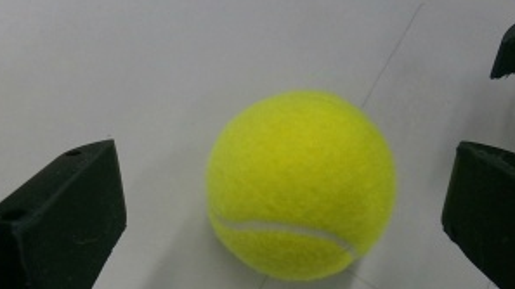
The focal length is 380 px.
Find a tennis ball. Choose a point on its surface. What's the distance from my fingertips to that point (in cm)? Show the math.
Where the fingertips would meet: pixel (276, 176), depth ≈ 10.8 cm
Tennis ball: pixel (300, 186), depth ≈ 10.6 cm
Forward = object depth - fingertip depth = 10.6 - 10.8 = -0.2 cm
Right of the fingertips ≈ 0.7 cm
Down from the fingertips ≈ 0.3 cm
Straight-line distance = √(forward² + right² + down²) = √((-0.2)² + 0.7² + 0.3²) = 0.8 cm
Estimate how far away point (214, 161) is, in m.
0.12
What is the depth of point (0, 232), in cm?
6.2
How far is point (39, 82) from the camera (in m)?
0.17
